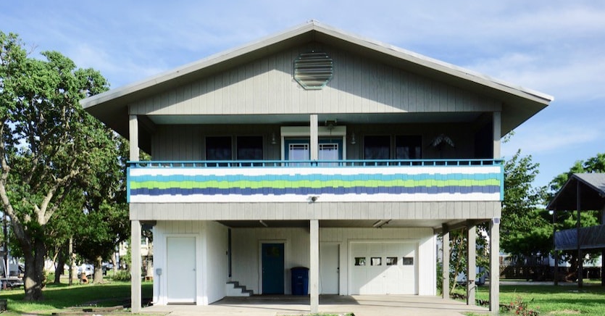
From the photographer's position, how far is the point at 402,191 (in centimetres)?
1684

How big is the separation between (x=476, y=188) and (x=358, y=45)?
5011mm

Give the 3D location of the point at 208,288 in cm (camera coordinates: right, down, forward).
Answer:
(-283, 390, 1859)

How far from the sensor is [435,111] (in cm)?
1739

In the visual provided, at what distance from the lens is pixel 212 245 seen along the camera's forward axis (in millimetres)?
19338

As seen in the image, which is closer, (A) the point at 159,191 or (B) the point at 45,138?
(A) the point at 159,191

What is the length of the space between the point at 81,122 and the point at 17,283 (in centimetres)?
2417

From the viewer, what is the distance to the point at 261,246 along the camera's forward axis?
22.7 metres

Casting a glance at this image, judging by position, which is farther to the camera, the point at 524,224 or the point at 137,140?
the point at 524,224

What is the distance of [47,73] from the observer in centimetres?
2166

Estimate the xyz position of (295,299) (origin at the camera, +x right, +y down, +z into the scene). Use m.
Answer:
(-0.24, 4.62, 20.18)

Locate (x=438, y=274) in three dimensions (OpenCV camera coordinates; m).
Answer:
(5.47, 4.67, 24.92)

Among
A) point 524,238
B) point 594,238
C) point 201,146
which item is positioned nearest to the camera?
point 201,146

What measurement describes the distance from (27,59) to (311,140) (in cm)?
1127

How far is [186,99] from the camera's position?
1745 cm

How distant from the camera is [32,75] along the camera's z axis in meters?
21.5

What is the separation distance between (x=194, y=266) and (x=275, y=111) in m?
5.35

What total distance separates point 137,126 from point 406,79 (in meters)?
7.65

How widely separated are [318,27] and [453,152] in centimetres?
650

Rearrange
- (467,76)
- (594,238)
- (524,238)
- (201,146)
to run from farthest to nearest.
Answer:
(524,238)
(594,238)
(201,146)
(467,76)

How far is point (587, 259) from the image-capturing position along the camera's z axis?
173 feet

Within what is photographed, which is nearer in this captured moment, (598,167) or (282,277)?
(282,277)

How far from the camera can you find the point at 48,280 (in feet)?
161
